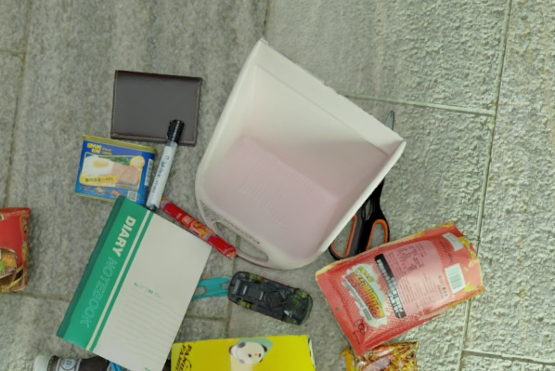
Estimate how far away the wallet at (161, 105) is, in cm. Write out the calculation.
Edge pixels: (112, 104), (198, 112)
Real size parallel to the image plane ≈ 12.2 cm
Size in the image = √((198 - 112)² + (112 - 104)²) = 86 px
Focal length ≈ 850 px
Depth = focal length × real size / size in the image = 850 × 12.2 / 86 = 120.6 cm
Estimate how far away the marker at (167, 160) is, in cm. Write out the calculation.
Edge pixels: (178, 120), (151, 210)
Real size parallel to the image plane ≈ 13.1 cm
Size in the image = √((178 - 151)² + (210 - 120)²) = 94 px
Depth = focal length × real size / size in the image = 850 × 13.1 / 94 = 118.5 cm
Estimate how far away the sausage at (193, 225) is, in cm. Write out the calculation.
Edge pixels: (160, 202), (236, 255)
Real size parallel to the image plane ≈ 12.8 cm
Size in the image = √((236 - 160)² + (255 - 202)²) = 93 px
Depth = focal length × real size / size in the image = 850 × 12.8 / 93 = 117.0 cm
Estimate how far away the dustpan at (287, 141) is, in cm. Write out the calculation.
Edge pixels: (351, 101), (240, 257)
Real size parallel to the image plane ≈ 24.7 cm
Size in the image = √((351 - 240)² + (257 - 101)²) = 191 px
Depth = focal length × real size / size in the image = 850 × 24.7 / 191 = 109.9 cm
